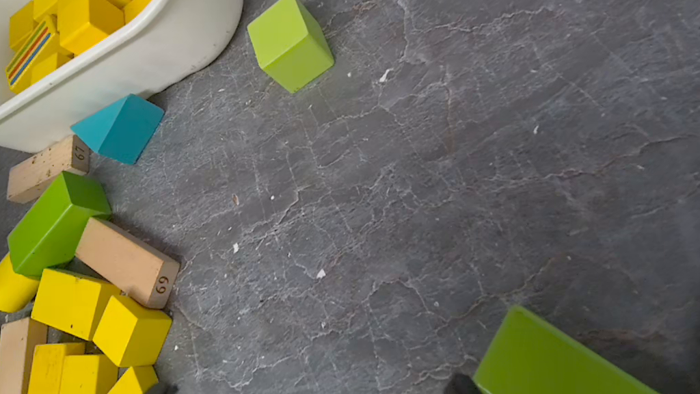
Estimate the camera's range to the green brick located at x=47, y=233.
285 mm
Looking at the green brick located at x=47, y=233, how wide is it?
36 mm
